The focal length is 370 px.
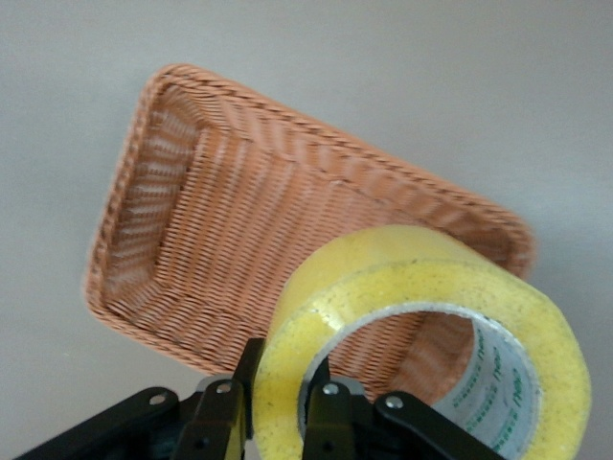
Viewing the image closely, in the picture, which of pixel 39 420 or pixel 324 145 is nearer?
pixel 324 145

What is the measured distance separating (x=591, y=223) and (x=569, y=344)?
0.297 m

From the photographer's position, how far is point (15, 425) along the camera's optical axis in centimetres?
45.0

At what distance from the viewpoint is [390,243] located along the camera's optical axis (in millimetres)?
131

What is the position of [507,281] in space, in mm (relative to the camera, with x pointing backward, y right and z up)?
(-111, 60, -14)

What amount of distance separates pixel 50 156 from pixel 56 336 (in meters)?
0.204

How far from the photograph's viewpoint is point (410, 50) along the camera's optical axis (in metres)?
0.335

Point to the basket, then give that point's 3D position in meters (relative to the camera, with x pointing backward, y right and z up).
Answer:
[239, 211], at (-0.370, -0.069, 0.023)

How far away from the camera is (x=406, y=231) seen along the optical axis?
15.1 cm

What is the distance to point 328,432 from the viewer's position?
0.090 meters

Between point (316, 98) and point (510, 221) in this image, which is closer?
point (510, 221)

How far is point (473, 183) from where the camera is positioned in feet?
1.146

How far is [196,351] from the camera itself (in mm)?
350

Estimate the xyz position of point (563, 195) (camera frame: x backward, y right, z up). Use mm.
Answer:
(-343, 237, 37)

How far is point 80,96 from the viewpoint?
372mm

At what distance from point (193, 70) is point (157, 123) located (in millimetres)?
56

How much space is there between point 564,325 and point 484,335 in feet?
0.169

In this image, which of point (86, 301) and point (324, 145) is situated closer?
point (324, 145)

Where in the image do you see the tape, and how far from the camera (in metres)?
[431,288], 0.112 metres
